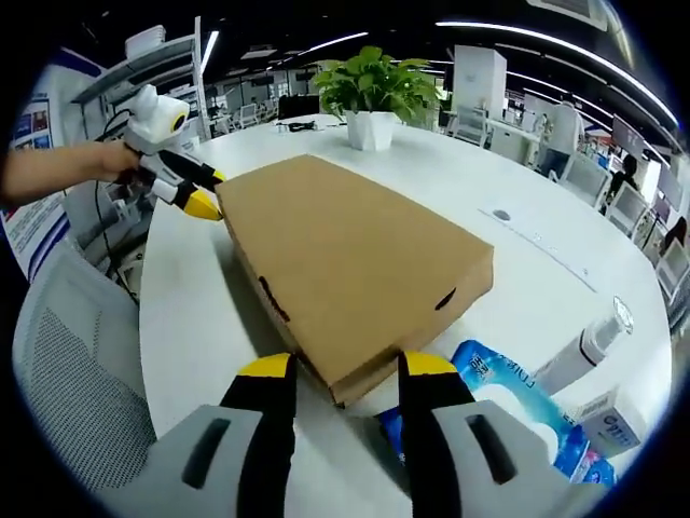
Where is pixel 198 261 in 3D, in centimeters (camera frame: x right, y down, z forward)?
(-22.0, 1.0, 29.0)

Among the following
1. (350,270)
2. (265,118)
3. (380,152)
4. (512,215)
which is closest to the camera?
(350,270)

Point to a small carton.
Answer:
(610, 421)

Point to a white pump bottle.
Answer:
(588, 344)

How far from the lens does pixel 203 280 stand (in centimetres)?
26.2

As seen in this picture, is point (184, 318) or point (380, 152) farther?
point (380, 152)

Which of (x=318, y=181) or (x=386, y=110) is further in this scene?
(x=386, y=110)

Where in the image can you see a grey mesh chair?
(76,367)

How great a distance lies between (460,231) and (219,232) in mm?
356

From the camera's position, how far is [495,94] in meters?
3.33

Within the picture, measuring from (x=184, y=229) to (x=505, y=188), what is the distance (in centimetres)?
74.0

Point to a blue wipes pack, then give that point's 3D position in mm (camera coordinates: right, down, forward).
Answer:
(506, 394), at (119, 103, 113)

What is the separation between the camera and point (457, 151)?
0.69m

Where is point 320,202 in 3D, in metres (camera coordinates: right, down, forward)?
(-0.023, -0.047, 0.199)

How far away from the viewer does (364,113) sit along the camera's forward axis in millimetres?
545

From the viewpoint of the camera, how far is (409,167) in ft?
1.73

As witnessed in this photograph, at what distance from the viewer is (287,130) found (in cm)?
101.1

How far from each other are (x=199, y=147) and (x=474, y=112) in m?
3.20

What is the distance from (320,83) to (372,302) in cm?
68.7

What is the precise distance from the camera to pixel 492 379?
126 mm

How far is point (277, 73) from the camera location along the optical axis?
4.95 m
